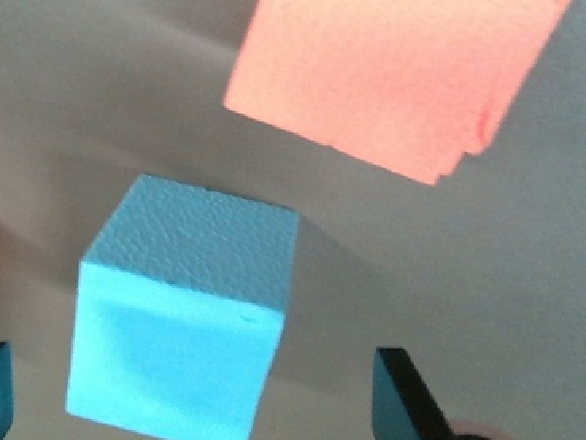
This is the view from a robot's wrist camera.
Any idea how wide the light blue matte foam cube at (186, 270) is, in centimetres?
I'd estimate 5.9 centimetres.

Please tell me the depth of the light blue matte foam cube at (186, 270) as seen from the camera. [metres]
Roughly 0.180 metres.

